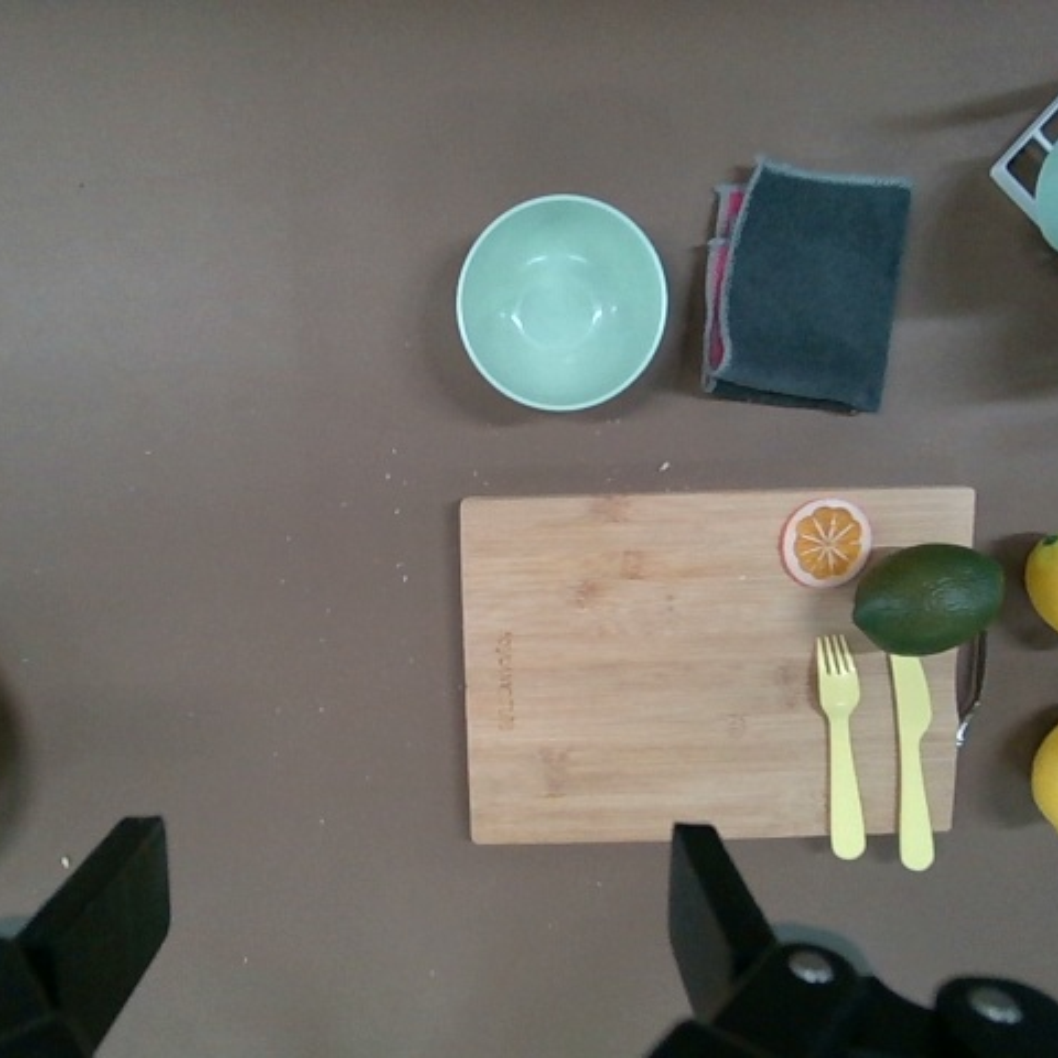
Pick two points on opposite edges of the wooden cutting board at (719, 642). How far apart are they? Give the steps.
Actual size ≈ 23.6 cm
Edge pixels: (716, 492), (725, 835)
Apparent size = √((725 - 716)² + (835 - 492)²) = 343 px
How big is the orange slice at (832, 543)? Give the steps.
Actual size ≈ 5.7 cm
Edge pixels: (781, 543), (871, 543)
Apparent size = 871 - 781 = 90 px
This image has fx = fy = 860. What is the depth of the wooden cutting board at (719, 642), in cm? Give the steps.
Depth = focal length × actual size / apparent size = 860 × 23.6 / 343 = 59.2 cm
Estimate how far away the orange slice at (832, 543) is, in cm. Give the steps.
Depth = focal length × actual size / apparent size = 860 × 5.7 / 90 = 54.5 cm
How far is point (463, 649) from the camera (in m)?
0.563
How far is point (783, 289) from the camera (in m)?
0.515
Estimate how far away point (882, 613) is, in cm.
50.5
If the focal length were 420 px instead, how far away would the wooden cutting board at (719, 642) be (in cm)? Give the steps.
Depth = focal length × actual size / apparent size = 420 × 23.6 / 343 = 28.9 cm
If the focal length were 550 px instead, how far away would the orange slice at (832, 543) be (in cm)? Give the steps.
Depth = focal length × actual size / apparent size = 550 × 5.7 / 90 = 34.8 cm
